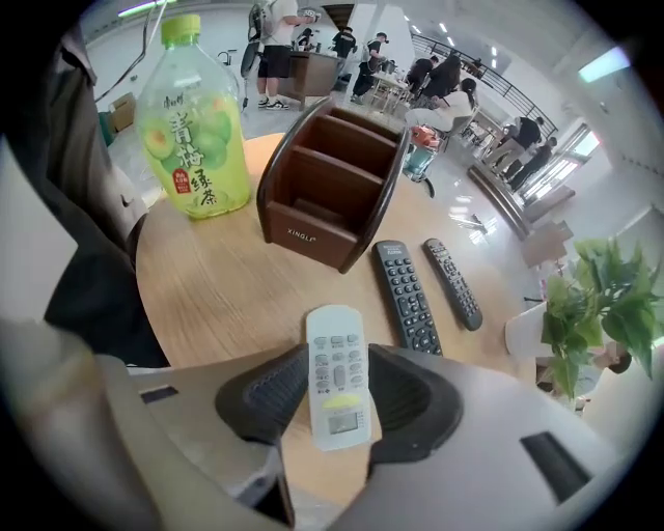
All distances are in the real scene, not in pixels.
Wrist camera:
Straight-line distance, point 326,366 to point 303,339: 3.3 cm.
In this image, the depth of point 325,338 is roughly 13.5 cm.
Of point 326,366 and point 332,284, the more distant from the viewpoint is point 332,284.
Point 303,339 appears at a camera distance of 14.2 cm.
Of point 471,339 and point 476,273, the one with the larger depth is point 476,273.
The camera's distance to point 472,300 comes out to 19.1 cm.
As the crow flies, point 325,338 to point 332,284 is 5.9 cm.
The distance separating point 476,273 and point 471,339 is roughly 13.9 cm.
